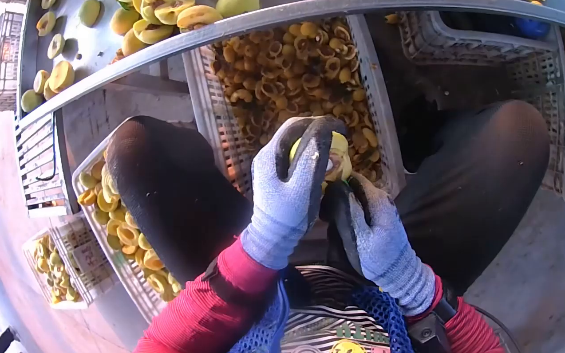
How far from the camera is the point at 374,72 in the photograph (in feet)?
1.382

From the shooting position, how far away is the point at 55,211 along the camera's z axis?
1.074 metres

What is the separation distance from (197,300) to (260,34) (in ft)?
1.673

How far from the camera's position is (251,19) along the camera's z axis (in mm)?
275

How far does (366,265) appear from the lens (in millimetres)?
230

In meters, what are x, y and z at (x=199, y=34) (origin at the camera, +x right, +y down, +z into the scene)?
(-0.100, -0.174, 0.290)

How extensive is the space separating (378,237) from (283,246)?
8.5 centimetres

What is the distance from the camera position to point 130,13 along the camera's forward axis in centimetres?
33.5

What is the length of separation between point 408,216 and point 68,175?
3.581ft

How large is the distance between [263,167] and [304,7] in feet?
0.614

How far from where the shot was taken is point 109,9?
37.4 cm

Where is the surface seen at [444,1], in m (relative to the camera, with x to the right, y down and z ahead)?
(0.190, -0.201, 0.224)

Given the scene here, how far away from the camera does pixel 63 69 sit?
1.227 feet

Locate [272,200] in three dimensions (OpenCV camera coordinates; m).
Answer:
(-0.008, 0.020, 0.225)

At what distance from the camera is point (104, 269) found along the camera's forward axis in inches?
36.07

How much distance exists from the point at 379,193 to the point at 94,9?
0.591m

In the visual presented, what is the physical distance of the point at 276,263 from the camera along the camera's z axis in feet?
0.803
